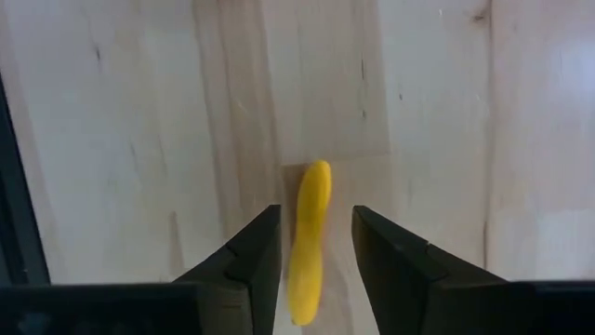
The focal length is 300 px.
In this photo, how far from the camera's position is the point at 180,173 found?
0.119 m

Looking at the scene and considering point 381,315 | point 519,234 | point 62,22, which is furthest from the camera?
point 519,234

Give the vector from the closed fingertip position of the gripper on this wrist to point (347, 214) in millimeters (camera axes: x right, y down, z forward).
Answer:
(11, 1, 17)

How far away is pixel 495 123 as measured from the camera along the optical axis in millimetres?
124

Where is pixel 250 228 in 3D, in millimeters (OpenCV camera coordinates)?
(-12, 17, 85)

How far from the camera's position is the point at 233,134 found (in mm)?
118

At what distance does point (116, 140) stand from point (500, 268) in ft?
0.560

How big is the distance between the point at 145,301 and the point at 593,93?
173 millimetres

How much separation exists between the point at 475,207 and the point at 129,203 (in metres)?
0.143

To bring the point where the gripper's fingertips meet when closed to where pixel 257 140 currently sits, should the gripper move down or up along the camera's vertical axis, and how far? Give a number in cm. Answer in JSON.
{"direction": "up", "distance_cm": 2.9}

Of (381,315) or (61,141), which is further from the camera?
(61,141)

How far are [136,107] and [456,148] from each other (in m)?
0.128

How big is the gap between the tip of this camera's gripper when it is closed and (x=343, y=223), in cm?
2.1

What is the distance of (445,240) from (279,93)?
0.310 feet

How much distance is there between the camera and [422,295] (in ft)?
0.206

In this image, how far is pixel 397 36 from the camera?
11.6 cm

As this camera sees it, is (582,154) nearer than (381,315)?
No

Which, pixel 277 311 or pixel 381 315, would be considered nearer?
pixel 381 315

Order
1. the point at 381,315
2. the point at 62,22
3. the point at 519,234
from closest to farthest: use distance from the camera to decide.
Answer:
the point at 381,315, the point at 62,22, the point at 519,234

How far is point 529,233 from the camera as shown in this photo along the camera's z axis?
132 millimetres

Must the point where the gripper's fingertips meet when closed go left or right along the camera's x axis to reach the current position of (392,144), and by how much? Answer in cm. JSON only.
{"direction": "right", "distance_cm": 2.9}

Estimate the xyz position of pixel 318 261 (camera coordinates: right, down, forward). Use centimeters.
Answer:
(0.9, 3.7, 11.9)

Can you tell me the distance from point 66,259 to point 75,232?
0.012 metres

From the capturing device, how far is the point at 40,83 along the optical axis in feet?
0.365

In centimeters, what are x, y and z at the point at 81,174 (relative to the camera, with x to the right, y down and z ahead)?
(-8.3, 0.3, 11.7)

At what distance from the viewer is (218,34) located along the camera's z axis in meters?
0.113

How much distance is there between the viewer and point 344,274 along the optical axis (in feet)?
0.427
